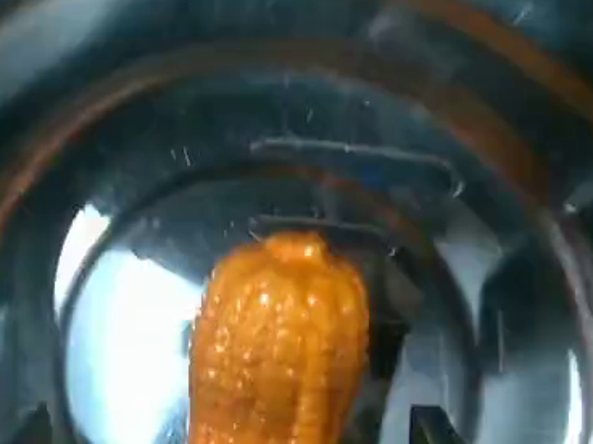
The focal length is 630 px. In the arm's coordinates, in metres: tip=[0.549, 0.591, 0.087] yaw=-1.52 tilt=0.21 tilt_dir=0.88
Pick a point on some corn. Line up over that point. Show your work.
Corn: pixel (273, 351)
Spot straight below the gripper: (234, 411)
Gap right in the image ≈ 0.010 m
Gap up in the image ≈ 0.016 m
Image right, in the arm's axes = (cos(yaw), sin(yaw)) = (cos(-1.52), sin(-1.52)) = (0.051, -0.999)
Image up, in the arm's axes = (-sin(yaw), cos(yaw)) = (0.999, 0.051)
Move = gap right · image right + gap up · image up = 0.010 · (0.051, -0.999) + 0.016 · (0.999, 0.051) = (0.016, -0.009) m
Target = tip + move = (0.549, 0.591) + (0.016, -0.009) = (0.565, 0.582) m
Length of the move = √(0.016² + (-0.009)²) = 0.018 m
Lined up before moving (within 0.02 m)? 0.018 < 0.02, so yes
